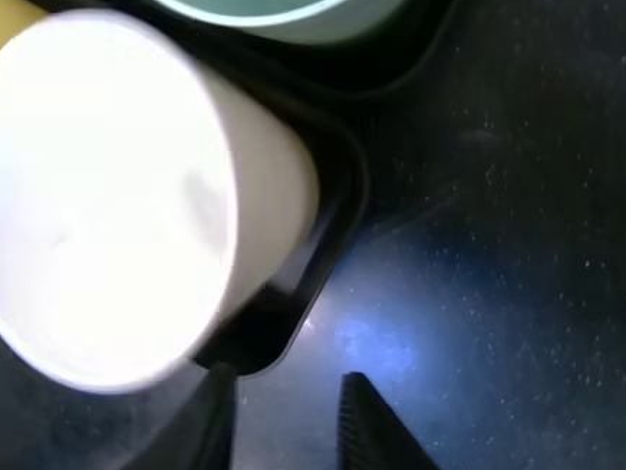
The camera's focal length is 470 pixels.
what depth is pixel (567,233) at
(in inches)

6.4

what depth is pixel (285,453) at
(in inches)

7.6

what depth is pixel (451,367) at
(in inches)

6.9

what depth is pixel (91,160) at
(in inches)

4.2

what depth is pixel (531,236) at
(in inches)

6.5

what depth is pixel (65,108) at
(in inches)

4.0

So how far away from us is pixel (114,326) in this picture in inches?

4.1

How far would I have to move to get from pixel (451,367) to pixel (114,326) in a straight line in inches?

4.8

